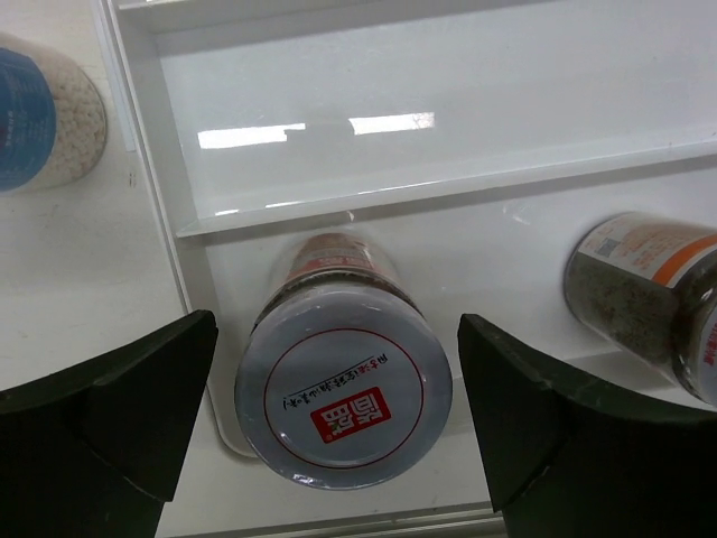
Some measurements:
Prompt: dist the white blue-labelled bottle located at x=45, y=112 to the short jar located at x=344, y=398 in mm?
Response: approx. 144 mm

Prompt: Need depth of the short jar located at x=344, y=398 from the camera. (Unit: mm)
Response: approx. 121 mm

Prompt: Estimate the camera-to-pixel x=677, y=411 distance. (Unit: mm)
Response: approx. 68 mm

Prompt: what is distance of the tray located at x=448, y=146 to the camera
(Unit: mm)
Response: approx. 199 mm

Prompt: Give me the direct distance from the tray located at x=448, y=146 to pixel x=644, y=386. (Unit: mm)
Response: approx. 172 mm

